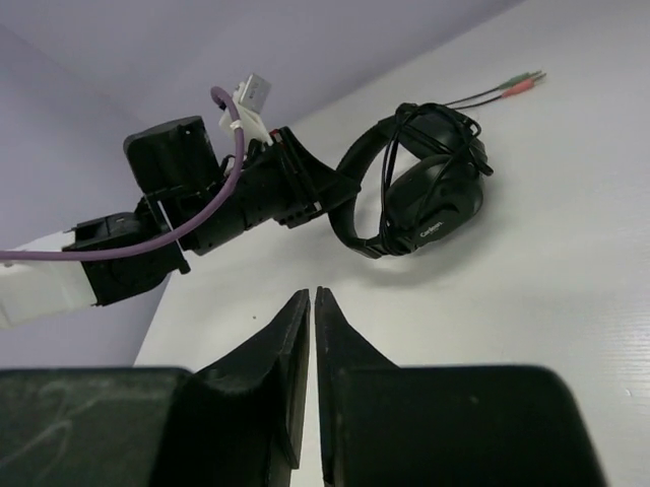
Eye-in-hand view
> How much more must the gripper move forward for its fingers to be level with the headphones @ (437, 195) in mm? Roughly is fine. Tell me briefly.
Approx. 170 millimetres.
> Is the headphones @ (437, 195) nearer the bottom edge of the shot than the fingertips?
No.
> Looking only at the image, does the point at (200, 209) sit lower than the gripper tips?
No.
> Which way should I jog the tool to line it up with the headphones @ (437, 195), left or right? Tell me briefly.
Right, I think.
